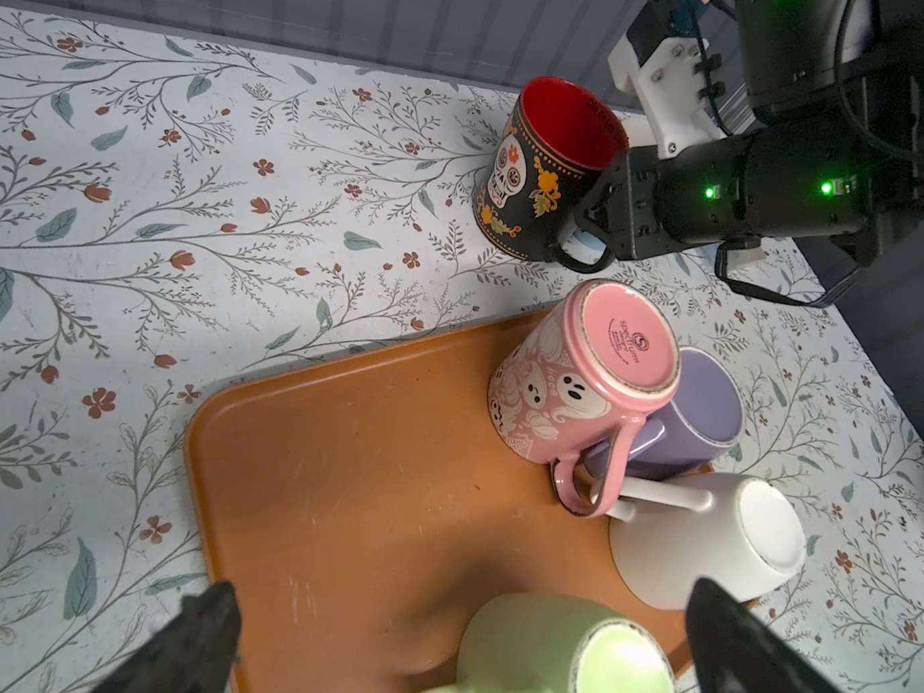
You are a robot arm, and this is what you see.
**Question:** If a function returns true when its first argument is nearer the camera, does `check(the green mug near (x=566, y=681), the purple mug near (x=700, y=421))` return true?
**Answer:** Yes.

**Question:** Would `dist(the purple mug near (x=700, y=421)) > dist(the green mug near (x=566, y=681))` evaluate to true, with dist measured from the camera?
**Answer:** Yes.

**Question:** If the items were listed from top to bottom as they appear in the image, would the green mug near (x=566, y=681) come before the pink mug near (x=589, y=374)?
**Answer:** No.

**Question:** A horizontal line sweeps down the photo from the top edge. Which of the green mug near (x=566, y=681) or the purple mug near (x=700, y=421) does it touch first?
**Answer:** The purple mug.

